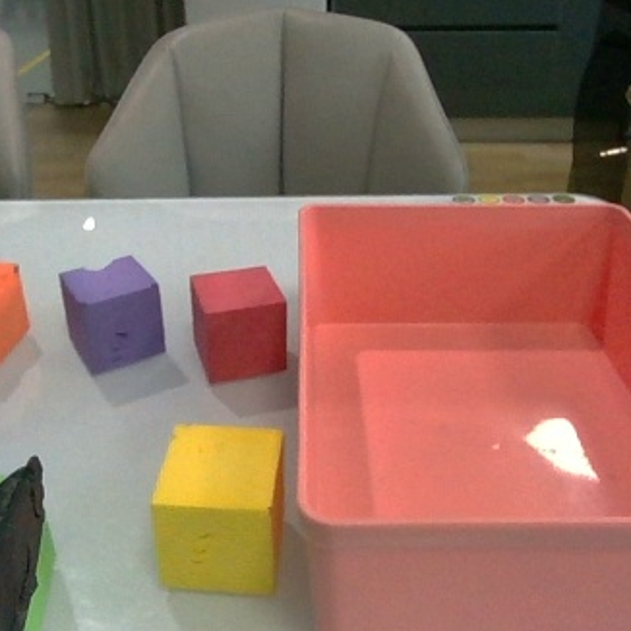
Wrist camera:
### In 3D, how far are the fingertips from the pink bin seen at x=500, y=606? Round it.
About 27 cm.

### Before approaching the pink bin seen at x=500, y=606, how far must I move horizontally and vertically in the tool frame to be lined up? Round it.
9 cm to the right, then 21 cm down.

